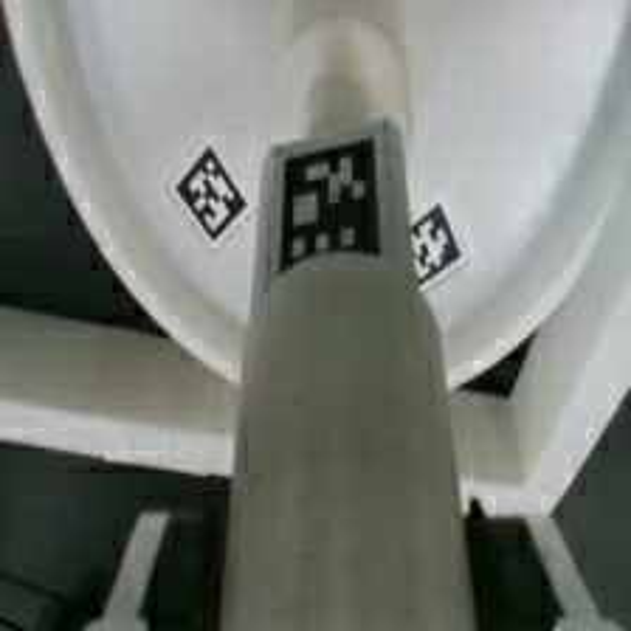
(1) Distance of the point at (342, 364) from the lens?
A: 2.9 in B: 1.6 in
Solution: A
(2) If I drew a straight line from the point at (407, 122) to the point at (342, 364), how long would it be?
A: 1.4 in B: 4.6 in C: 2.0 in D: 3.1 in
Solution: D
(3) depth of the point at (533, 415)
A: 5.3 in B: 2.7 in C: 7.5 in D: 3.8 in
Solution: C
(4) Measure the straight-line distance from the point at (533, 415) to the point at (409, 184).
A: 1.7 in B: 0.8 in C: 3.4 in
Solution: C
